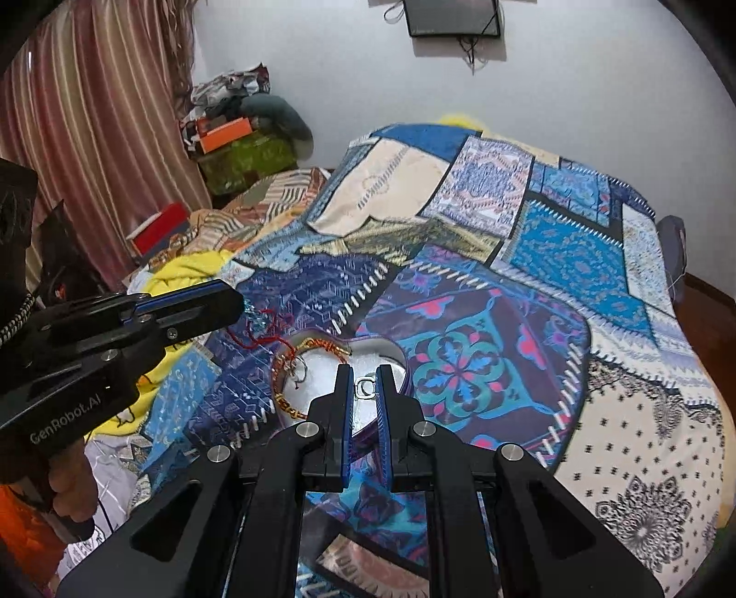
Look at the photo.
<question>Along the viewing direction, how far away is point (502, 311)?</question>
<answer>Approximately 22.0 cm</answer>
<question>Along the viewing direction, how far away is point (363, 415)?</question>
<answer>Approximately 17.0 cm</answer>
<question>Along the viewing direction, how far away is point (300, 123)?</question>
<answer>Approximately 134.4 cm</answer>
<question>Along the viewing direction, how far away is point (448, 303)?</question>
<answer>Approximately 23.5 cm</answer>
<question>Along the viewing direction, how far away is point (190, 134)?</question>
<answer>Approximately 126.3 cm</answer>
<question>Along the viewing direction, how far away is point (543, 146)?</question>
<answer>Approximately 92.9 cm</answer>
